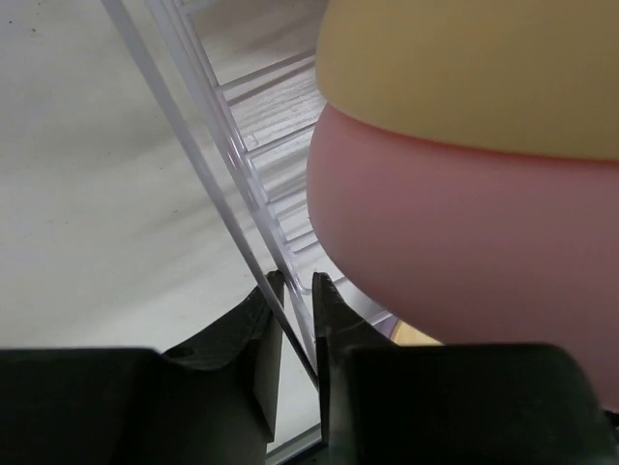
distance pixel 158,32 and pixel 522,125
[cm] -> 14
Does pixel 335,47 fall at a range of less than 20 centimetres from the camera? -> yep
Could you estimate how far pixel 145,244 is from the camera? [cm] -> 20
